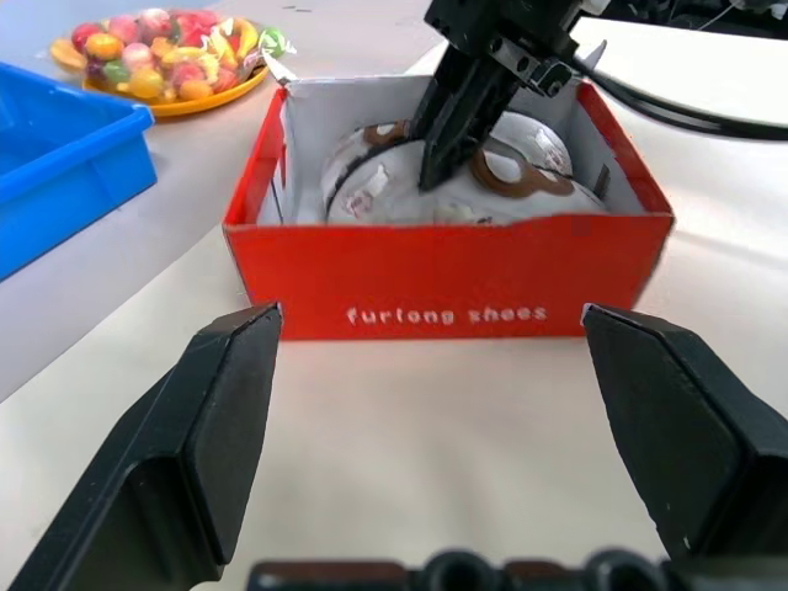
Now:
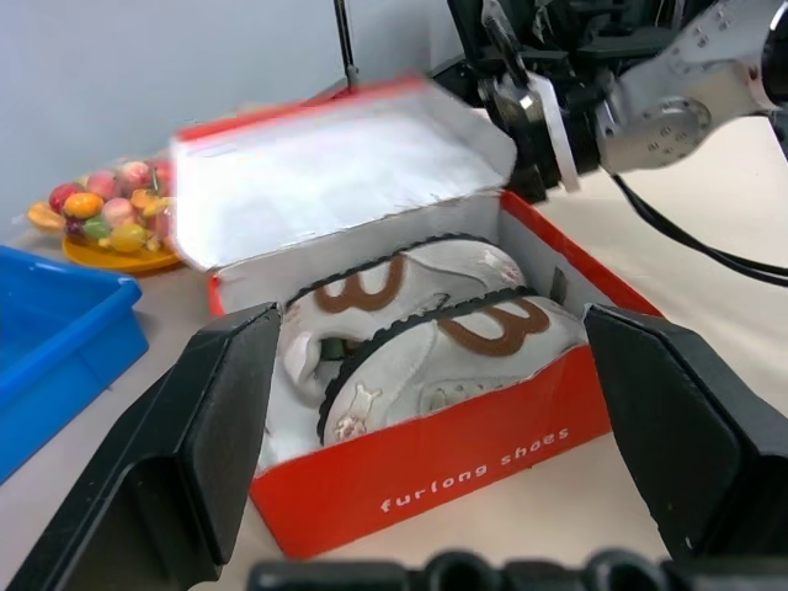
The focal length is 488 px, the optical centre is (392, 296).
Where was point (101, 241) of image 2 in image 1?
[120, 86]
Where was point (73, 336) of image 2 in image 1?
[85, 147]
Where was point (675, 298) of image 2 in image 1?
[669, 191]
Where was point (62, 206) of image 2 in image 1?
[83, 44]
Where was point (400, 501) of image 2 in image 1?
[367, 311]
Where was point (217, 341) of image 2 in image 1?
on the gripper
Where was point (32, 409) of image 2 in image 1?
[45, 210]
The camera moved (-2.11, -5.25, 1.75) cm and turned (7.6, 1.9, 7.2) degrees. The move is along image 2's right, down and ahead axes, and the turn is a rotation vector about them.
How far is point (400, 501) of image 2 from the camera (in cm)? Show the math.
Match in image 1: (367, 311)
Lens distortion: small
Without the rotation = (367, 311) rotated by (-7.6, -1.9, -7.2) degrees = (357, 380)
Parallax in y = 380 - 501 = -121 px
Pixels from centre = 380 - 296 = 84 px
Depth = (focal length · move down - pixels from centre · move ahead) / parallax = (488 · (-5.25) - 84 · 1.75) / (-121) = (-2562 - 147) / (-121) = -2709 / (-121) = 22.4 cm
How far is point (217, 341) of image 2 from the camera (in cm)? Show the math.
Match in image 1: it moves with the camera, so can't triangulate
Depth ≈ 7.6 cm
